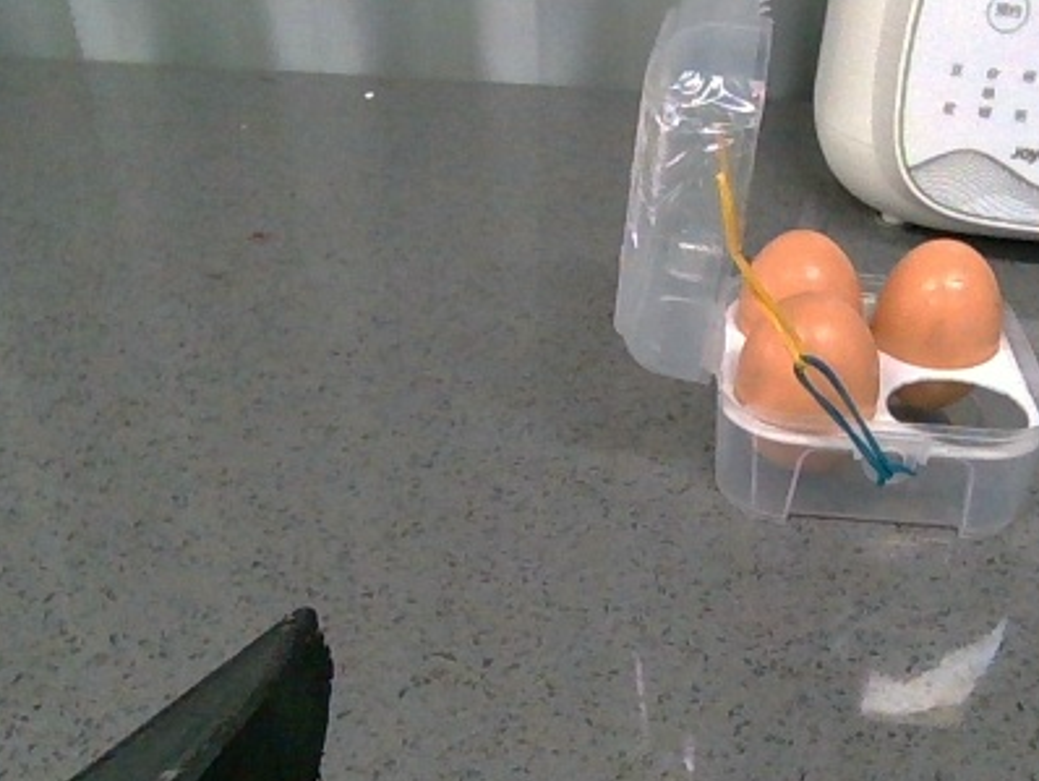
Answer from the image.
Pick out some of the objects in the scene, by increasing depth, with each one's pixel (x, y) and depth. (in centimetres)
- yellow and blue string: [844, 411]; 29.7 cm
- brown egg: [828, 327]; 29.8 cm
- brown egg: [941, 306]; 32.8 cm
- brown egg: [792, 265]; 33.3 cm

